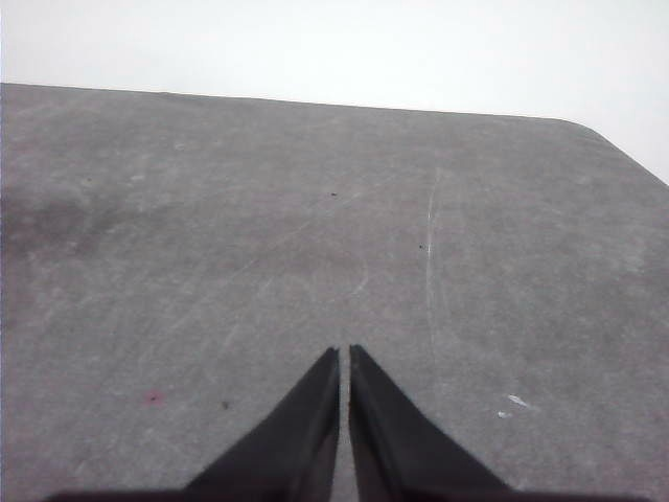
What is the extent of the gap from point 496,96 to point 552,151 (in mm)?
140

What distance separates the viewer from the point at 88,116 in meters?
0.583

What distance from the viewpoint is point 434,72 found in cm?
67.5

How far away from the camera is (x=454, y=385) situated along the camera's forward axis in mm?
268

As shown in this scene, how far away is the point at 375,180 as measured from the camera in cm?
49.0

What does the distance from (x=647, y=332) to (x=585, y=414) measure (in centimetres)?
10.1

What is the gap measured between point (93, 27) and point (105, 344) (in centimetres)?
55.3

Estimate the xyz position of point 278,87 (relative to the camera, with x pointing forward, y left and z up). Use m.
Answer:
(0.689, 0.094, 0.236)

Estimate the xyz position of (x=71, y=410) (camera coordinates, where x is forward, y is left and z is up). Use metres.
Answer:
(0.235, 0.135, -0.080)

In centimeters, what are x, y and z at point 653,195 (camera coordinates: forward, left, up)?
(50.9, -33.2, 5.8)

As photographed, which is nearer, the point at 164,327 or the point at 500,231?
the point at 164,327

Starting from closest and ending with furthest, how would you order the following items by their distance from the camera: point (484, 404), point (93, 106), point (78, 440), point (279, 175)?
point (78, 440)
point (484, 404)
point (279, 175)
point (93, 106)

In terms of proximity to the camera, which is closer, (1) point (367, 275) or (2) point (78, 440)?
(2) point (78, 440)

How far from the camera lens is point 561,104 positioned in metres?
0.698

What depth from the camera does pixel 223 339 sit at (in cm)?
28.4

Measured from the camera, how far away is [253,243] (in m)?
0.374

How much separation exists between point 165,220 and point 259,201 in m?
0.083

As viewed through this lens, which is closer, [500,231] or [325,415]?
[325,415]

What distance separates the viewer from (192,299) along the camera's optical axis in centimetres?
31.2

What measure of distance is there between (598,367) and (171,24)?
645 mm

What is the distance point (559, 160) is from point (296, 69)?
0.374 m

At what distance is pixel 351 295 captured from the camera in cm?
32.8

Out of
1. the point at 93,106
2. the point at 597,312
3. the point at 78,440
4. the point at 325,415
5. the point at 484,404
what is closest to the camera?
the point at 325,415
